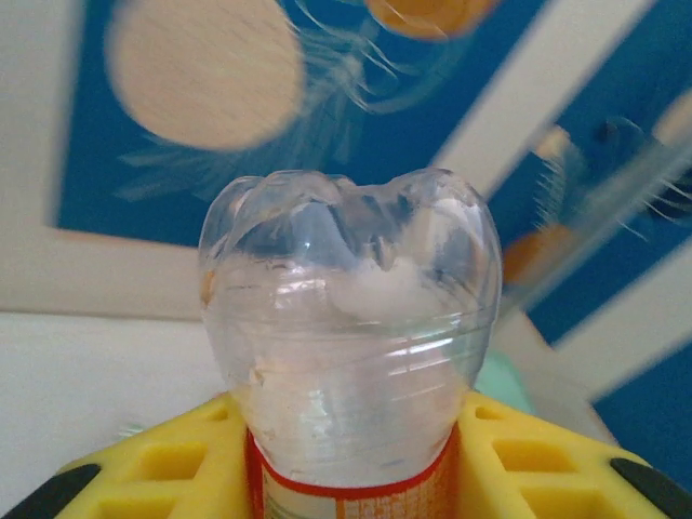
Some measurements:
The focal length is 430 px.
1. Depth check: is the surface at x=142, y=193 in front of the surface at x=563, y=164 from the camera's point of view?
Yep
2. is the surface at x=670, y=297 nearer to camera compared to the surface at x=40, y=282
Nope
3. Of the surface at x=208, y=415 and the surface at x=107, y=335, which sits deeper in the scene?
The surface at x=107, y=335
4. From the viewpoint of this shot, is the surface at x=465, y=393 under 15 centimeters away?
Yep
5. Distance of the surface at x=40, y=282 relative to the surface at x=563, y=164?
74.6 centimeters
